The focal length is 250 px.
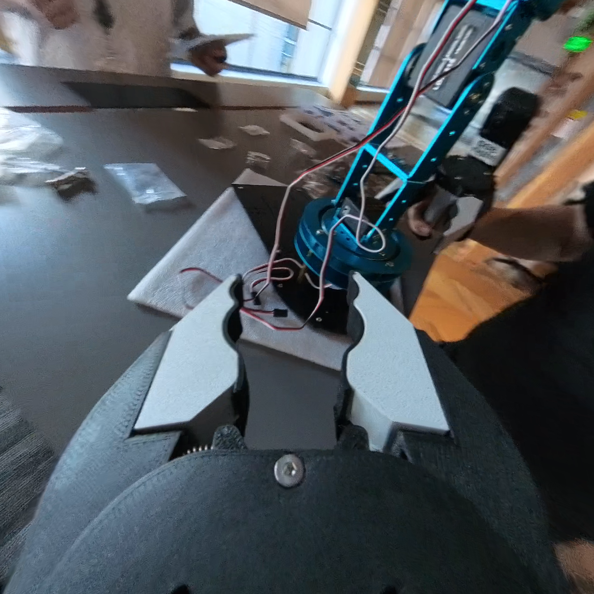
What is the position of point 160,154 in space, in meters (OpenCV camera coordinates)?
(-0.207, -0.216, 0.377)

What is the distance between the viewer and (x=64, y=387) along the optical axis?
164mm

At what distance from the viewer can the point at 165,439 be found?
0.059m

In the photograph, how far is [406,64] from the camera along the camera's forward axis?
17.8cm

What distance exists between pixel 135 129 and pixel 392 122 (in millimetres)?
416

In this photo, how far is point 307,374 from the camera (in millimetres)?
224

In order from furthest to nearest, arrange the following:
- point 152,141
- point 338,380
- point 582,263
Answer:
point 152,141 → point 582,263 → point 338,380

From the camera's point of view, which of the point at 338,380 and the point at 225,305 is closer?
the point at 225,305

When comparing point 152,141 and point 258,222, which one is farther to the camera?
point 152,141

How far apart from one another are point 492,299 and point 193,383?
3.214 metres

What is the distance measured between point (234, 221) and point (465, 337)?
39.7cm

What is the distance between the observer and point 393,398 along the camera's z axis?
0.223ft

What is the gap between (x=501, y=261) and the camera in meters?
3.025

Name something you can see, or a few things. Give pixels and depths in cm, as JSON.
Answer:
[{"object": "white foam sheet", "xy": [208, 250], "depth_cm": 27.8}, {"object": "black plate", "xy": [266, 208], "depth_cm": 35.7}]

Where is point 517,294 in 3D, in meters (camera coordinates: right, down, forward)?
(2.366, -0.022, 2.671)

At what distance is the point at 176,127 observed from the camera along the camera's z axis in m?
0.449

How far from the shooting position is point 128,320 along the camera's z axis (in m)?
0.204

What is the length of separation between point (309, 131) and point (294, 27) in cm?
559.8
